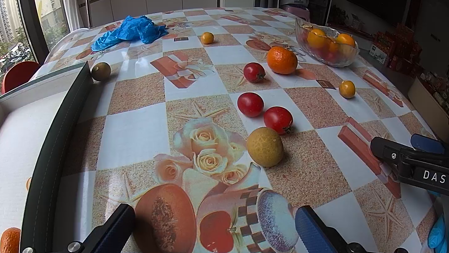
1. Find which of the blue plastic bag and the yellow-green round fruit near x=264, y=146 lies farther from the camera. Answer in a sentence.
The more distant is the blue plastic bag.
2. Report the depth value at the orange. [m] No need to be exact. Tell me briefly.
Approximately 0.20 m.
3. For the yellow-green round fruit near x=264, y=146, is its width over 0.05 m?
no
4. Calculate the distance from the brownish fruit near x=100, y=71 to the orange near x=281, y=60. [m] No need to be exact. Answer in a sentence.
I'd say 0.22 m.
